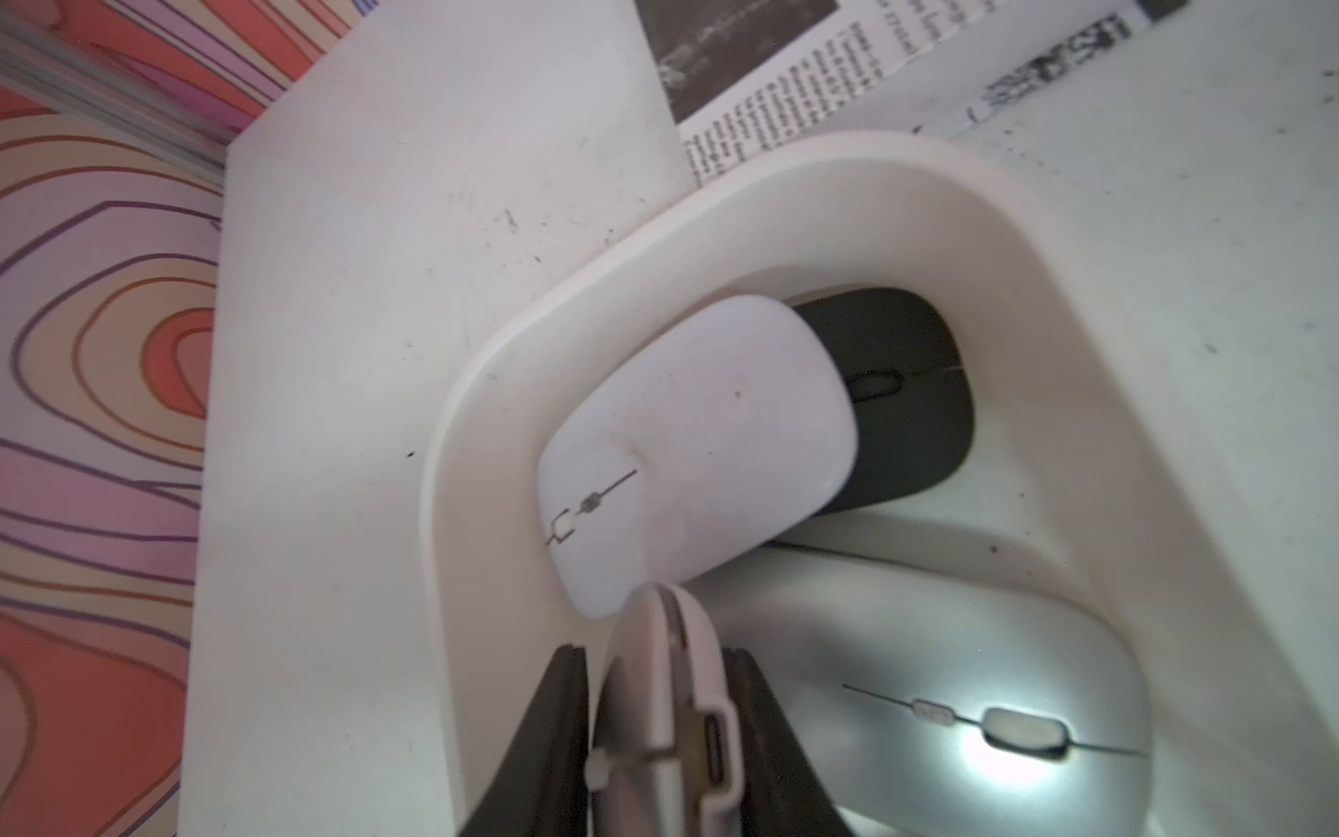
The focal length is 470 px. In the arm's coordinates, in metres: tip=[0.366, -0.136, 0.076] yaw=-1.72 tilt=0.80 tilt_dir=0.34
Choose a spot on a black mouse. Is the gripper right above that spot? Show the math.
Black mouse: at (906, 406)
Spot straight below the gripper: (672, 676)
Offset right in the image ~ 0.048 m
Offset up in the image ~ 0.057 m
Image right, in the arm's axes = (cos(yaw), sin(yaw)) = (cos(-1.72), sin(-1.72)) = (-0.149, -0.989)
Image up, in the arm's axes = (-sin(yaw), cos(yaw)) = (0.989, -0.149)
Move = offset right * image right + offset up * image up = 0.048 * (-0.149, -0.989) + 0.057 * (0.989, -0.149) = (0.049, -0.056) m
Goal = tip + move = (0.366, -0.136) + (0.049, -0.056) = (0.415, -0.192) m
Distance to move = sqrt(0.049**2 + (-0.056)**2) = 0.074 m
Lined up (within 0.02 m)? 0.074 >= 0.02, so no
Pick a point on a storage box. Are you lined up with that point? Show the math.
Storage box: at (507, 348)
Spot straight below the gripper: (672, 676)
Offset right in the image ~ -0.054 m
Offset up in the image ~ 0.075 m
Image right, in the arm's axes = (cos(yaw), sin(yaw)) = (cos(-1.72), sin(-1.72)) = (-0.149, -0.989)
Image up, in the arm's axes = (-sin(yaw), cos(yaw)) = (0.989, -0.149)
Move = offset right * image right + offset up * image up = -0.054 * (-0.149, -0.989) + 0.075 * (0.989, -0.149) = (0.082, 0.042) m
Goal = tip + move = (0.366, -0.136) + (0.082, 0.042) = (0.448, -0.094) m
Distance to move = sqrt(0.082**2 + 0.042**2) = 0.092 m
Lined up (within 0.02 m)? 0.092 >= 0.02, so no
